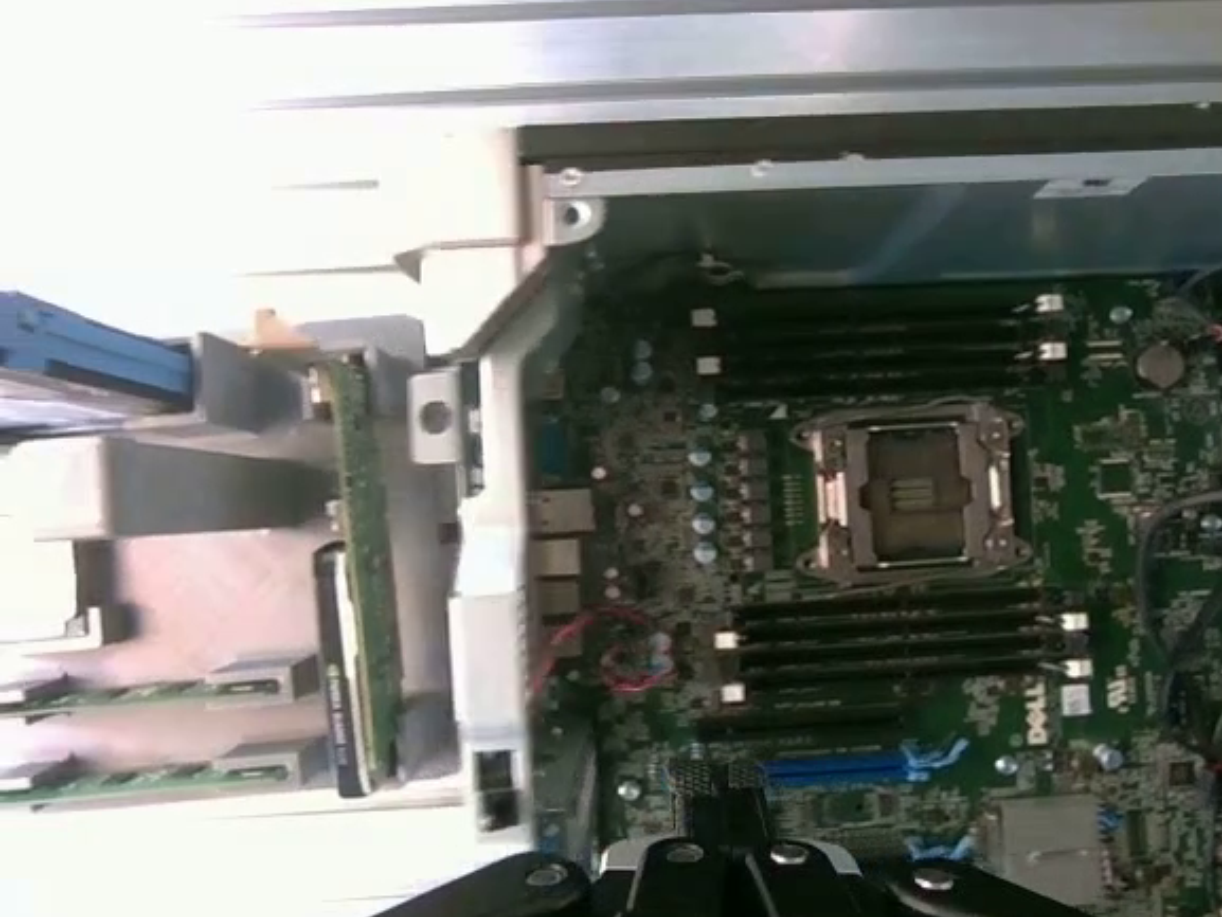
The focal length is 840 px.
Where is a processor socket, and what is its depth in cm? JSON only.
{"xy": [915, 481], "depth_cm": 36.2}
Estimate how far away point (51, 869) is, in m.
0.37
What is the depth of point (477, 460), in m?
0.23
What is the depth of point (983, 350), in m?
0.36
